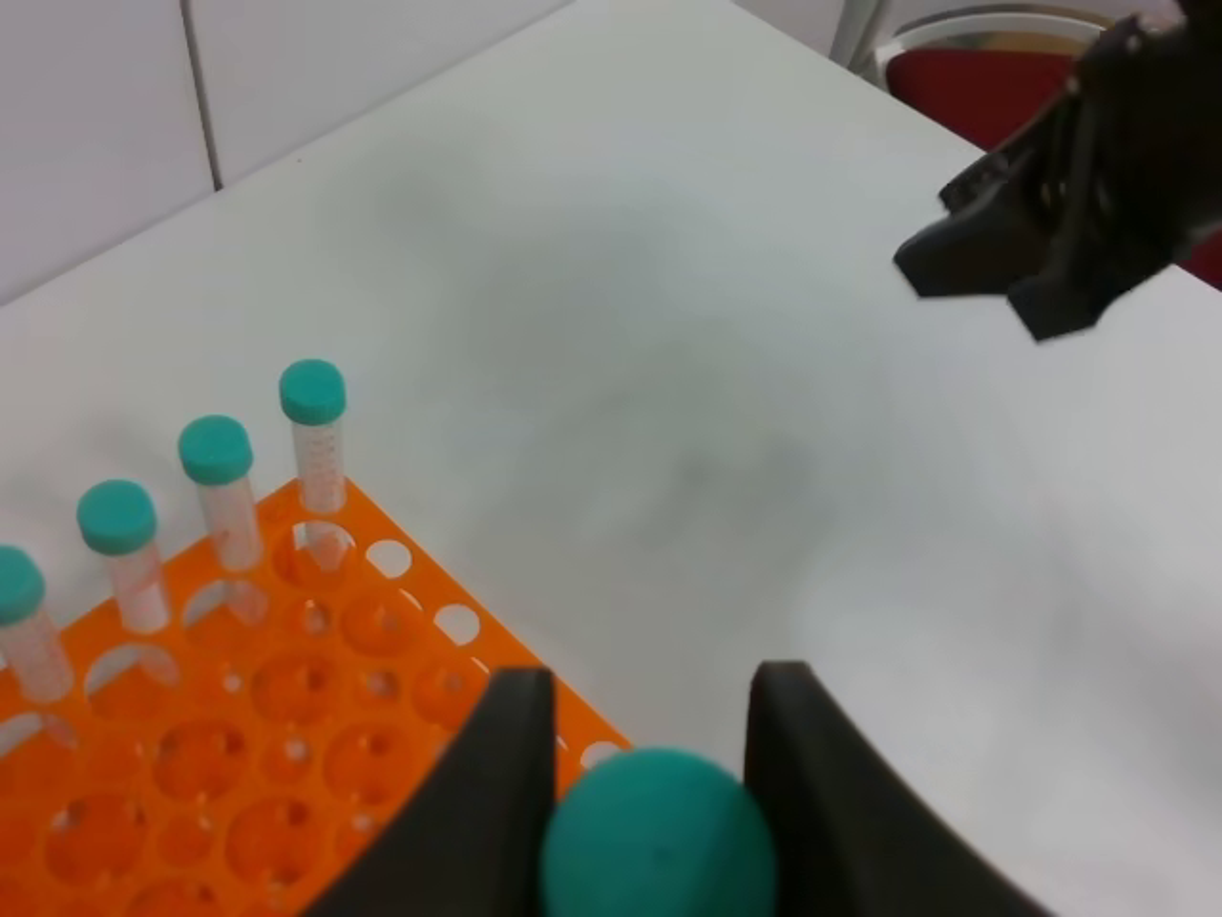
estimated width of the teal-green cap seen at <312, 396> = 19 millimeters.
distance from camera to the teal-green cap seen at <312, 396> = 360 millimeters.
